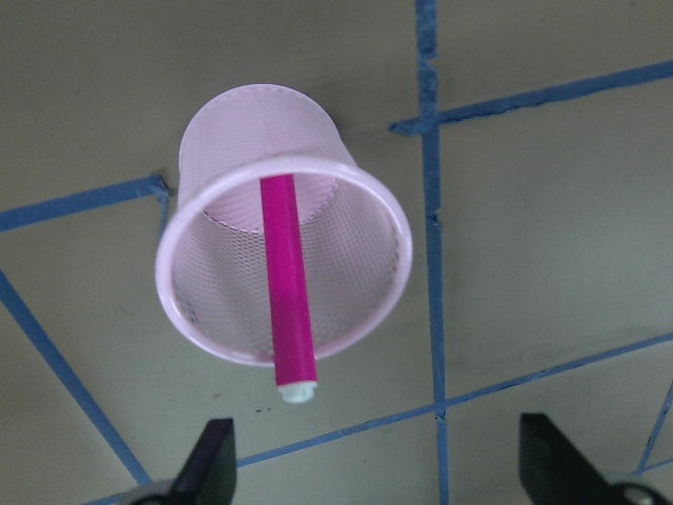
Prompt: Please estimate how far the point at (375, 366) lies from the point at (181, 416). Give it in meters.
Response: approx 0.142 m

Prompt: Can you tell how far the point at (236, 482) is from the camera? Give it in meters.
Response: 0.113 m from the camera.

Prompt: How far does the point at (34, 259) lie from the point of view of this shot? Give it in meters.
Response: It's 0.252 m away.

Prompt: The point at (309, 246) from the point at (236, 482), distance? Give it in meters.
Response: It comes to 0.144 m.

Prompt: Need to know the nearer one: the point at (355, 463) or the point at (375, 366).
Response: The point at (375, 366) sits closer.

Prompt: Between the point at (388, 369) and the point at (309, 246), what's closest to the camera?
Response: That would be the point at (309, 246).

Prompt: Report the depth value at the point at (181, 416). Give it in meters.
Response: Roughly 0.342 m.

